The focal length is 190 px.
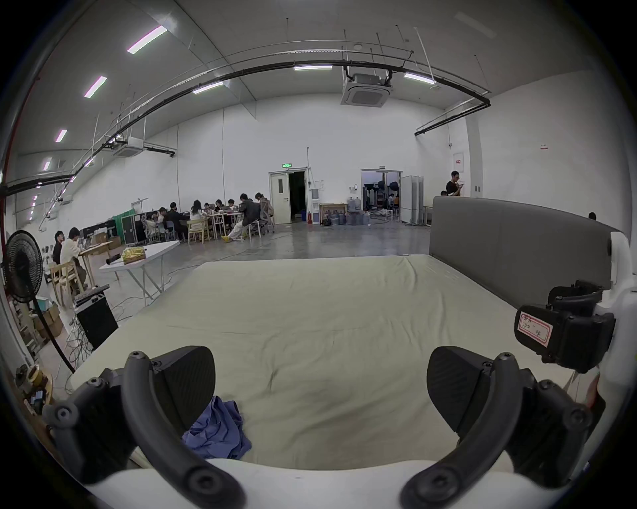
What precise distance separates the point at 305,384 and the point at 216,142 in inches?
342.40

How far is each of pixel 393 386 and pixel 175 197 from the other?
9.75 metres

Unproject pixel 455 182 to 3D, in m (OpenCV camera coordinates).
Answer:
(3.281, -1.756, 3.570)

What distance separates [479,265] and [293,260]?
1.32m

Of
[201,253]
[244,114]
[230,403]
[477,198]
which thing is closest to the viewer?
[230,403]

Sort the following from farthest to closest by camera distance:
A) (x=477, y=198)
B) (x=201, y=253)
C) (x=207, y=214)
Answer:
(x=207, y=214) → (x=201, y=253) → (x=477, y=198)

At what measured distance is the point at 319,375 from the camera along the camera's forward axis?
1.544 feet

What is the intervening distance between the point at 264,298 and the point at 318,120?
7445 mm

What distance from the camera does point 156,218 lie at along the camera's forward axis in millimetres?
5128

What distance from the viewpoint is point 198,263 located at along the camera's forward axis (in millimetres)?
3130

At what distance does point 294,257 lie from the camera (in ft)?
11.25

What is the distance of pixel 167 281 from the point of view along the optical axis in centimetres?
225.4

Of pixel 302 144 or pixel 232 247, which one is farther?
pixel 302 144

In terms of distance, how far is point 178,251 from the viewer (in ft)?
13.42

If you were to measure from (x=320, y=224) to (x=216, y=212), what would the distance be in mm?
3638

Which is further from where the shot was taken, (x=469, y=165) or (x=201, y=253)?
(x=469, y=165)

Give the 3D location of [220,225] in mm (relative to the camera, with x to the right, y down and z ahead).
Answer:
(-3015, -920, 5253)

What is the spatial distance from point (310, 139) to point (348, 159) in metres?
1.63

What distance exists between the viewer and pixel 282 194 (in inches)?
276.42

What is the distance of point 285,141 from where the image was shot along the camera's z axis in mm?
6299

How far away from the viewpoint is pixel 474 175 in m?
5.17

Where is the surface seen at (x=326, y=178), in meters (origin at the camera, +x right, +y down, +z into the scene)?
(0.306, -2.902, 6.761)

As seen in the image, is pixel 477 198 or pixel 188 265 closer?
pixel 477 198
